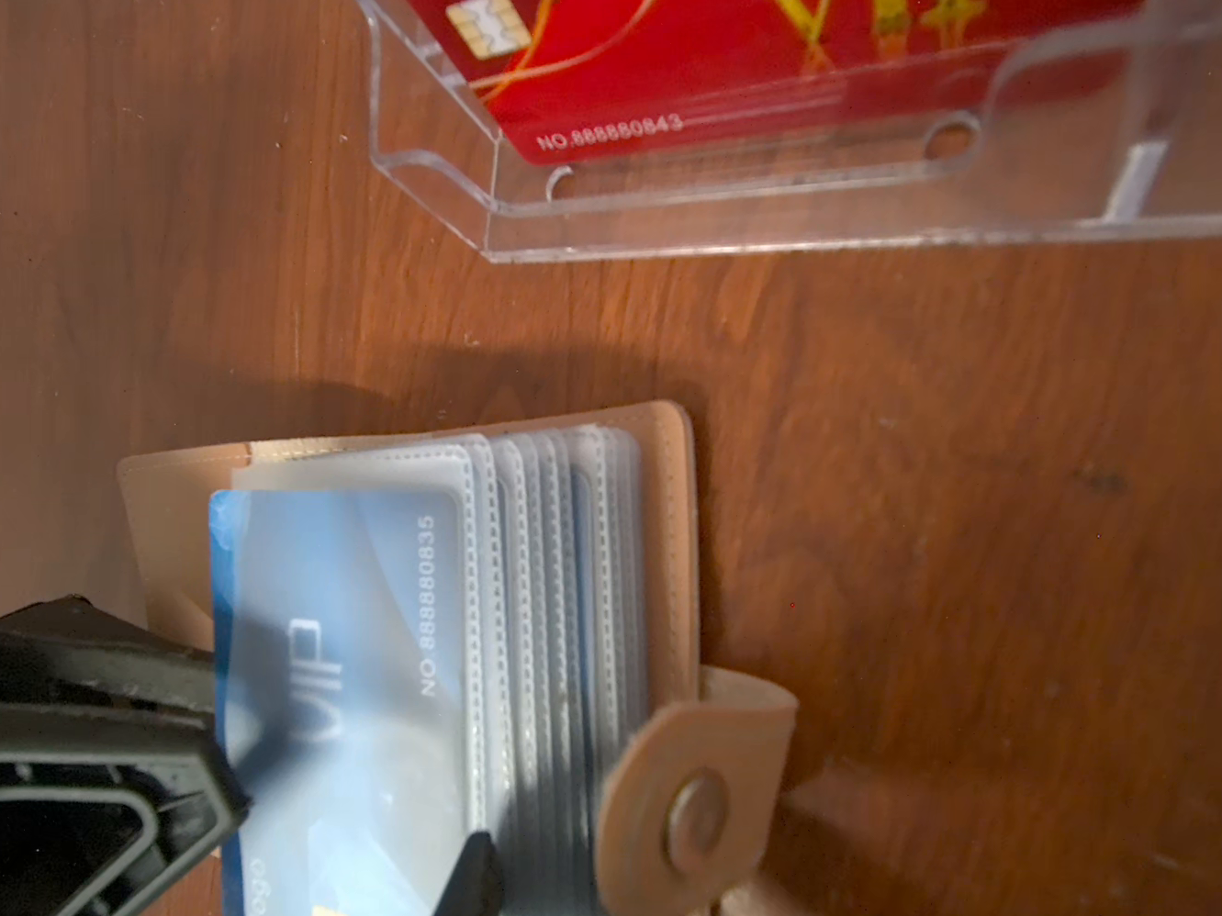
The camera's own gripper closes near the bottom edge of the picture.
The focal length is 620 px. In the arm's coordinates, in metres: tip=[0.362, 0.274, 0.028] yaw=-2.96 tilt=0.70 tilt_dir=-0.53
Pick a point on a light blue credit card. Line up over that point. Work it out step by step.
Light blue credit card: at (339, 662)
Spot straight below the gripper: (564, 868)
Error right in the picture ≈ -0.039 m
Error up in the picture ≈ 0.026 m
Picture right, in the arm's axes = (cos(yaw), sin(yaw)) = (cos(-2.96), sin(-2.96)) = (-0.984, -0.181)
Picture up, in the arm's axes = (-sin(yaw), cos(yaw)) = (0.181, -0.984)
Move = error right × picture right + error up × picture up = -0.039 × (-0.984, -0.181) + 0.026 × (0.181, -0.984) = (0.043, -0.019) m
Target = tip + move = (0.362, 0.274) + (0.043, -0.019) = (0.405, 0.255) m
Distance to move = √(0.043² + (-0.019)²) = 0.047 m
Lined up before the move (within 0.02 m)? 0.047 ≥ 0.02, so no
